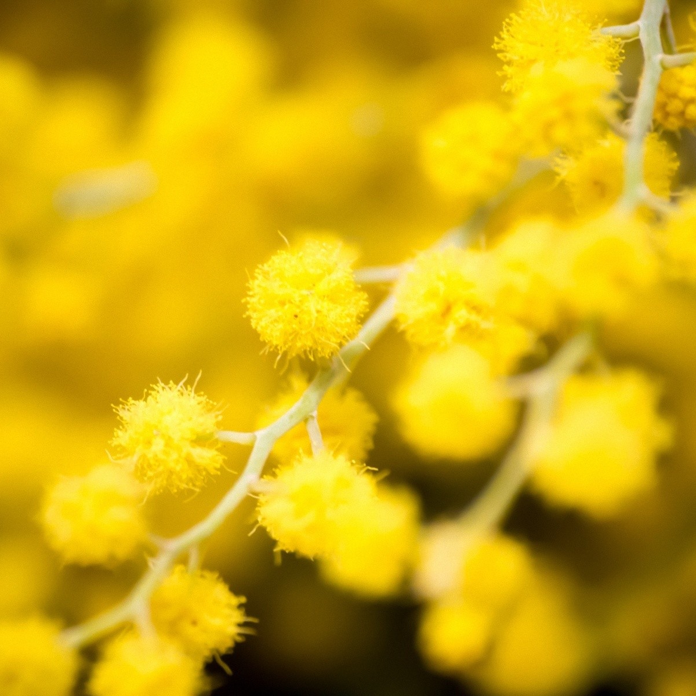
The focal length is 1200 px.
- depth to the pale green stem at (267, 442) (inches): 2.5
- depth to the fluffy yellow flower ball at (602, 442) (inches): 2.2
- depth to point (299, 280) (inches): 2.6
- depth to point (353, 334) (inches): 2.6
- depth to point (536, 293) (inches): 2.4
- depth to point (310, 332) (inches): 2.6
